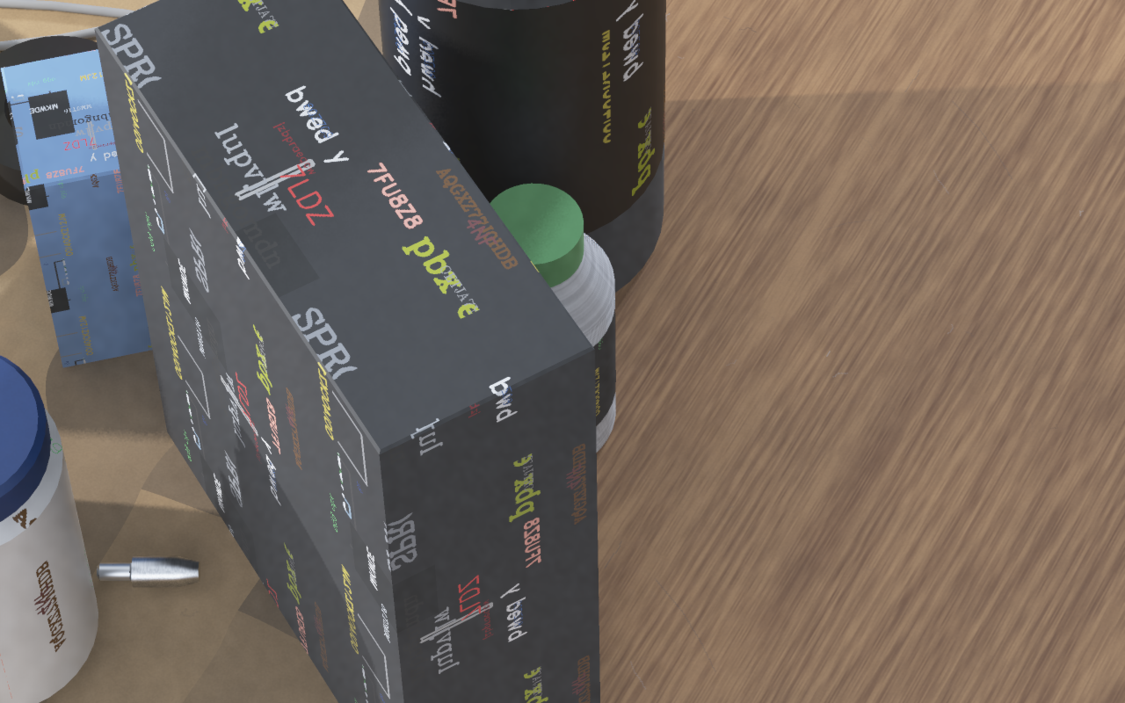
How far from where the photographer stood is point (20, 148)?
1.167 meters

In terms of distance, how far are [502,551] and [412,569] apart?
0.099ft

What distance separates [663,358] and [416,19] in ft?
0.518

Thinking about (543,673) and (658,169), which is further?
(658,169)

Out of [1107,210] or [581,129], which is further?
[1107,210]

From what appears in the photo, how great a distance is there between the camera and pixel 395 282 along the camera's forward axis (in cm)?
100.5

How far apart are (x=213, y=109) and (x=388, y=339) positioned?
9.1 centimetres

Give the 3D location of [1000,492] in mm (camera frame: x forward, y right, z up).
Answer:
(1204, 137, -44)

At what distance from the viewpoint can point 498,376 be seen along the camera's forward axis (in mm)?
987

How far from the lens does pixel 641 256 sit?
4.096 ft

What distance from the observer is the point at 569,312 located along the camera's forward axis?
115.1 cm

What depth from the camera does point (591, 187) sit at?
1.195m

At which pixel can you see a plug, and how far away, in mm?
(152, 571), 1181 mm

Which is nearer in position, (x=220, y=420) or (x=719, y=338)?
(x=220, y=420)

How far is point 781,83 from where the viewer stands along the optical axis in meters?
1.299

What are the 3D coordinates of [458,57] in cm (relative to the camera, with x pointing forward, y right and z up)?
(114.1, -3.1, 8.7)

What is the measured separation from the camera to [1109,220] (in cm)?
126.4

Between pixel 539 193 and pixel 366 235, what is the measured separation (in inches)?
5.63
